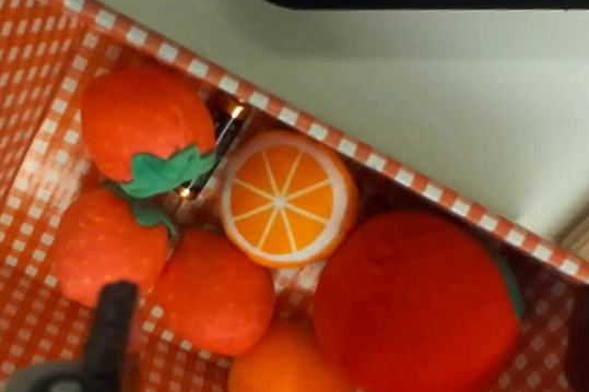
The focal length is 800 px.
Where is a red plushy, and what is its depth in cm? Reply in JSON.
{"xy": [413, 301], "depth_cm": 29.9}
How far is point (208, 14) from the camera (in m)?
0.34
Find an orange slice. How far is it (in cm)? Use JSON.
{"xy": [292, 190], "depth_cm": 31.8}
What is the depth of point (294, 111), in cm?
25.2
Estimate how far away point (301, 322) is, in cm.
37.9
